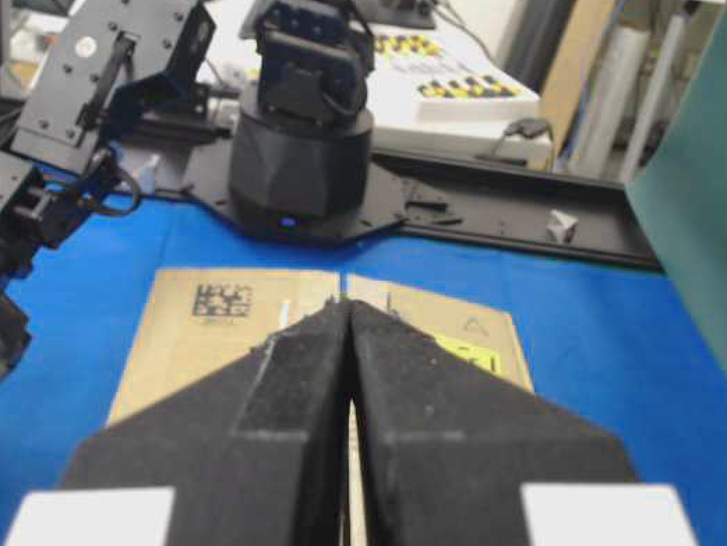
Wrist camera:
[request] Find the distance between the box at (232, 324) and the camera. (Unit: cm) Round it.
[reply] 47 centimetres
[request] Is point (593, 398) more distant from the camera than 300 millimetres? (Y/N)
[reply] Y
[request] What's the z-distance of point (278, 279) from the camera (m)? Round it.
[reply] 0.51 metres
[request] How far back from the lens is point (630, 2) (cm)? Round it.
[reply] 272 centimetres
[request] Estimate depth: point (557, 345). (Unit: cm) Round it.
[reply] 73 centimetres
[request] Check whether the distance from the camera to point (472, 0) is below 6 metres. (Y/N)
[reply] Y
